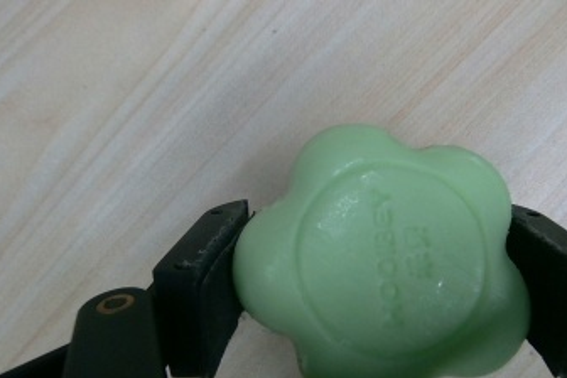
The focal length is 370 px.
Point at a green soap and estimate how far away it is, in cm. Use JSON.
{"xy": [375, 274], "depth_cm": 7.3}
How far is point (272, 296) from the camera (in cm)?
7.3
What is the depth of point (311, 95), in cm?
13.1
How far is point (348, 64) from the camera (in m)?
0.131
